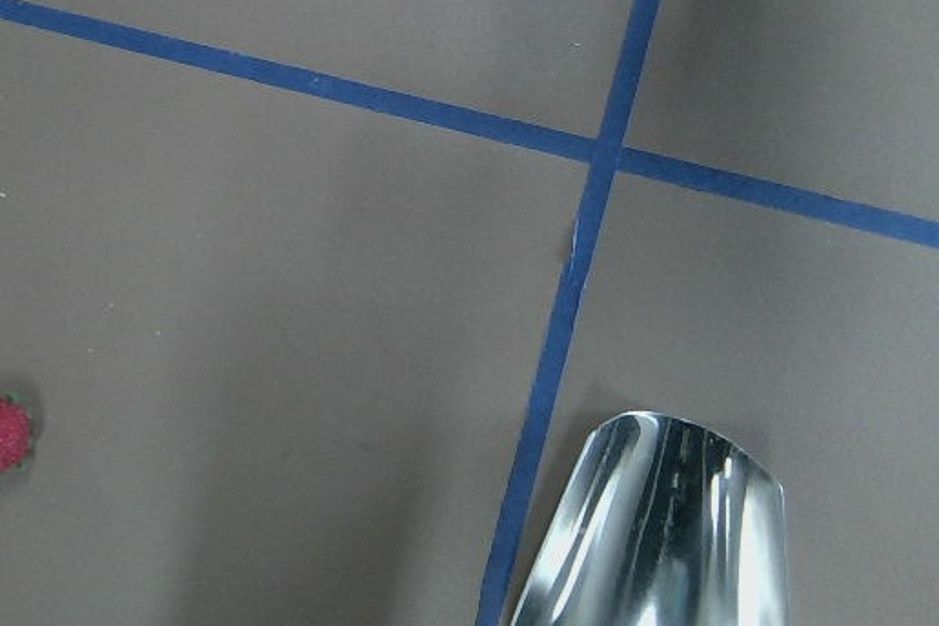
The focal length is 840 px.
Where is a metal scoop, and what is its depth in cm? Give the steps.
Pixel: (659, 572)
Edge pixels: (543, 546), (783, 546)
Span in the image = 783 - 543 = 240 px
Real span: about 8.7 cm
Distance = focal length * real span / span in the image = 840 * 8.7 / 240 = 30.4 cm
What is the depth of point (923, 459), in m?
0.318
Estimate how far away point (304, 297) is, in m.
0.346
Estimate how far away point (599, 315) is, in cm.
33.5
